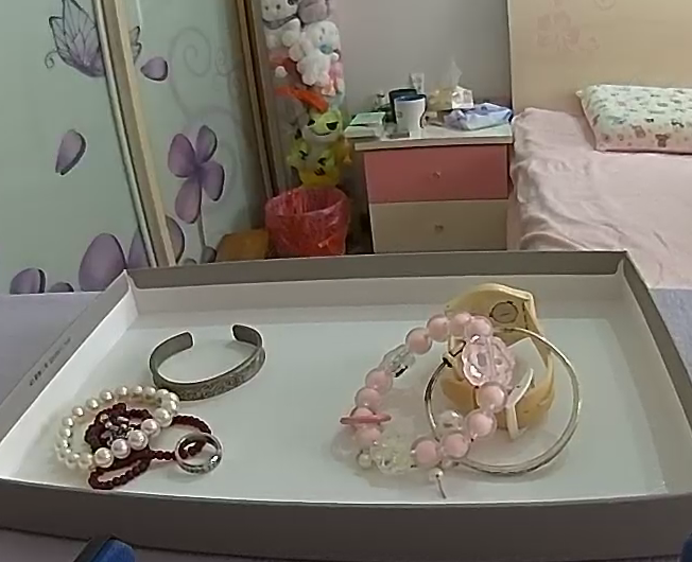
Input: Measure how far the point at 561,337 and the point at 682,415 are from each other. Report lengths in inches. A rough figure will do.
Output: approx. 4 inches
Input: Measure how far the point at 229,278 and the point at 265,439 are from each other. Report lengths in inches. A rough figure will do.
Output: approx. 6 inches
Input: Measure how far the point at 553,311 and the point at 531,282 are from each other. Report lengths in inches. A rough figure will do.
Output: approx. 1 inch
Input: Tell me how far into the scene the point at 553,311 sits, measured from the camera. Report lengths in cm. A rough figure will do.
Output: approx. 37 centimetres
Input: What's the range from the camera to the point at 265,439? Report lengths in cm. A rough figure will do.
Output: approx. 30 centimetres
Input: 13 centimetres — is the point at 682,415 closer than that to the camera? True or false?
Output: false
